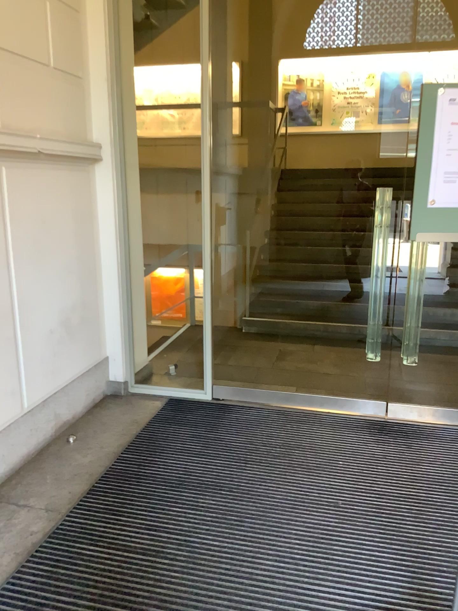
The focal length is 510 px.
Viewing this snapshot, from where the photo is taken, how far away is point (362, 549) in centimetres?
222

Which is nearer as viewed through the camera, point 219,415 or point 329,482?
point 329,482

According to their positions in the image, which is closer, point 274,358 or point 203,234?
point 203,234

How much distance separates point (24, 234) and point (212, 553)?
1.87 m

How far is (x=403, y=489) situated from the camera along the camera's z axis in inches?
105

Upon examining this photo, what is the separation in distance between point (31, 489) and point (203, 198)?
6.62ft

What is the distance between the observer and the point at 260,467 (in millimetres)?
2857

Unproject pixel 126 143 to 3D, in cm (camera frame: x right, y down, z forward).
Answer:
(-73, -112, 368)

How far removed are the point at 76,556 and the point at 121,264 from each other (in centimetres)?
208

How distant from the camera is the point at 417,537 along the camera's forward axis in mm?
2303

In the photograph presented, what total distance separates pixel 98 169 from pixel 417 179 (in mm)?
2686

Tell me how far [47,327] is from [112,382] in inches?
37.3

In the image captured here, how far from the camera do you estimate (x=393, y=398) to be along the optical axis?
366 centimetres

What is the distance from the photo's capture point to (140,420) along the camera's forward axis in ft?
11.3

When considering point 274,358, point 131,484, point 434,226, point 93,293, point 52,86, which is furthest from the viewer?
point 274,358

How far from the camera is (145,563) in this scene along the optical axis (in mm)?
2137

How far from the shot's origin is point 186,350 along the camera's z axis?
4906 millimetres

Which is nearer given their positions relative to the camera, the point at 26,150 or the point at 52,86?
the point at 26,150

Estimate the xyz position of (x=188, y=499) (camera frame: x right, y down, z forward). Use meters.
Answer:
(-0.20, 1.00, 2.57)

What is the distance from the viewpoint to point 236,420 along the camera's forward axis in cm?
344

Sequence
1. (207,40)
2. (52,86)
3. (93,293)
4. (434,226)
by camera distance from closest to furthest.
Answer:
(434,226) < (52,86) < (207,40) < (93,293)

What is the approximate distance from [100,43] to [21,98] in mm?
939

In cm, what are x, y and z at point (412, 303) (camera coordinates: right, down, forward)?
(118, 3, 328)
